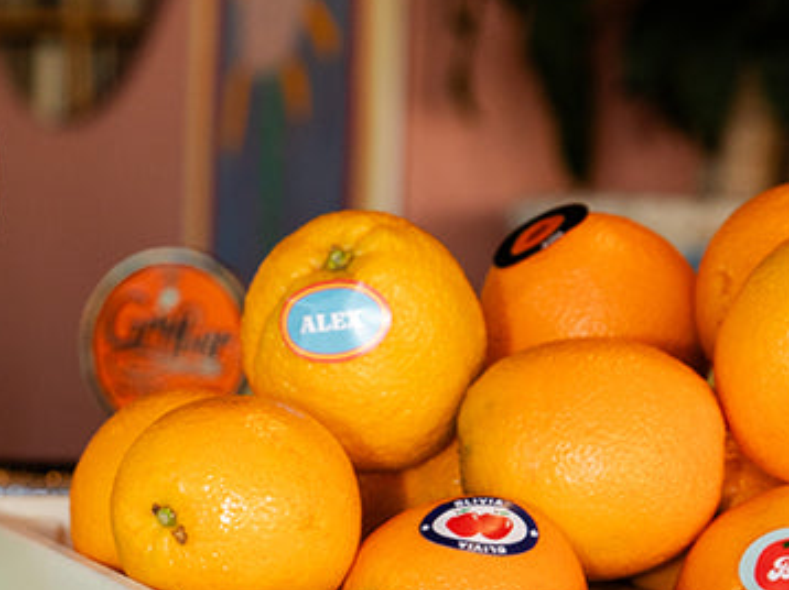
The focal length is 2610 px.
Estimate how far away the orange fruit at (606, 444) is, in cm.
94.4
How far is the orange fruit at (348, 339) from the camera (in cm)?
97.9
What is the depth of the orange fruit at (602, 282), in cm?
106.2
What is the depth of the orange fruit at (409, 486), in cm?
103.9
